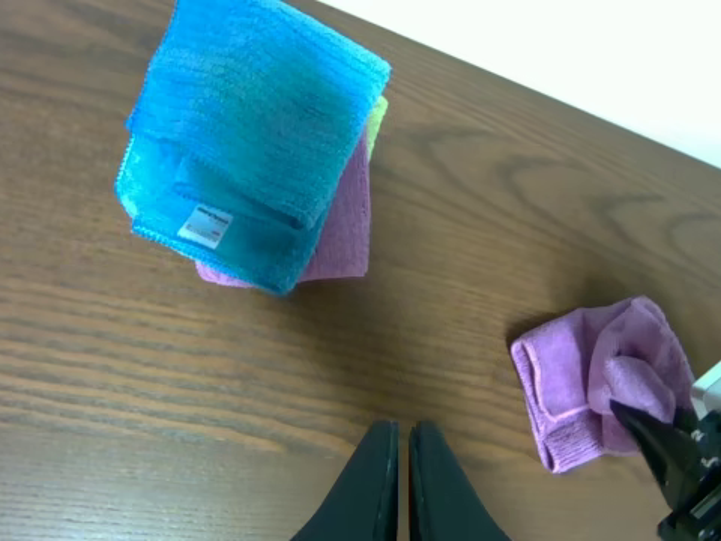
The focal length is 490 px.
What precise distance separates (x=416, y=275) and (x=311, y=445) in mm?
147

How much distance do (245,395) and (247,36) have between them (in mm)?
215

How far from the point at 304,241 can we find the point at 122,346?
5.23 inches

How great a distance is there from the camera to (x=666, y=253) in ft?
1.563

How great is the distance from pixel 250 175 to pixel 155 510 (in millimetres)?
205

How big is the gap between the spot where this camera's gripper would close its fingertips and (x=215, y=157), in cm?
19.4

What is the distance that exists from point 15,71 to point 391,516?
1.249 feet

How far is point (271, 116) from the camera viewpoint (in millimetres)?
261

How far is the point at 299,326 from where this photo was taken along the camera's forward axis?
34.6cm

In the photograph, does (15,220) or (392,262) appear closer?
(15,220)

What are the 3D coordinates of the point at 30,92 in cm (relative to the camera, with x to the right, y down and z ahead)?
(-21.1, -11.4, 32.9)

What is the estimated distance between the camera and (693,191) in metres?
0.512

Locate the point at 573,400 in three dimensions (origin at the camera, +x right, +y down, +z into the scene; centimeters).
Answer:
(17.1, 10.5, 37.8)

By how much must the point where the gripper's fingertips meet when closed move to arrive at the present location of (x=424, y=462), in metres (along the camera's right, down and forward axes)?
(0.003, -0.005, -0.022)

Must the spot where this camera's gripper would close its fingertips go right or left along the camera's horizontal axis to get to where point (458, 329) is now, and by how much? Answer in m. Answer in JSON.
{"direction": "right", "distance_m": 0.072}

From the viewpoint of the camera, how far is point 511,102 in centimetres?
45.5

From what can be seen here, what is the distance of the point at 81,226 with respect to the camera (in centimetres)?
32.0

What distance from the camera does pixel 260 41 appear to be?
0.264m

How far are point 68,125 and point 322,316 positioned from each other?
0.680 feet

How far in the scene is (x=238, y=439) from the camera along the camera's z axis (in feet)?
1.043

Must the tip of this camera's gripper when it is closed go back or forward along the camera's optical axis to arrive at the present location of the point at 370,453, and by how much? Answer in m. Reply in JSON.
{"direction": "back", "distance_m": 0.018}

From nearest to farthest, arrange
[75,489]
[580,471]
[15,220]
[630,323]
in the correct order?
[75,489] → [15,220] → [630,323] → [580,471]

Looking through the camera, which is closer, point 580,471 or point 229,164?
point 229,164

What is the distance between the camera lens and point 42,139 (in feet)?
1.067

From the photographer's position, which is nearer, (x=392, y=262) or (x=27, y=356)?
(x=27, y=356)

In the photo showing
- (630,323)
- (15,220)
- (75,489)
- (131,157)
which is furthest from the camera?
(630,323)

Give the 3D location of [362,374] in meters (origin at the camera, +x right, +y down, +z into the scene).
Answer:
(0.002, 0.075, 0.352)
